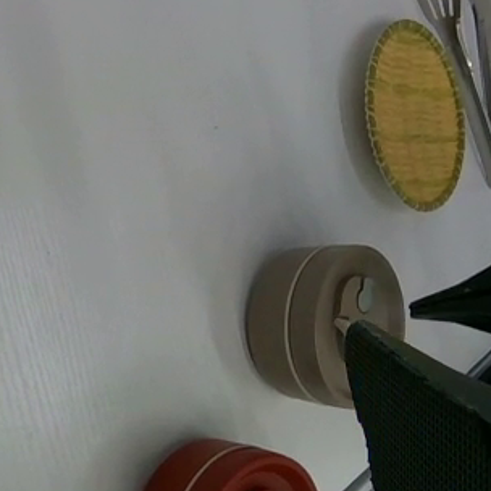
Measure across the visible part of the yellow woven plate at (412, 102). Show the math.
True size: about 17.5 cm
Edges: (395, 23), (432, 208)
Apparent size = sqrt((432 - 395)^2 + (208 - 23)^2) = 189 px
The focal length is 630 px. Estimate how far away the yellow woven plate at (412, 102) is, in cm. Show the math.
Depth = focal length * true size / apparent size = 630 * 17.5 / 189 = 58.3 cm
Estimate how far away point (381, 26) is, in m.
0.585
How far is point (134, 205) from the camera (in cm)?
39.4
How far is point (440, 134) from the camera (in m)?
0.628
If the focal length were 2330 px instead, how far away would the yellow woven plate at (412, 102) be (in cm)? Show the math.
Depth = focal length * true size / apparent size = 2330 * 17.5 / 189 = 215.7 cm
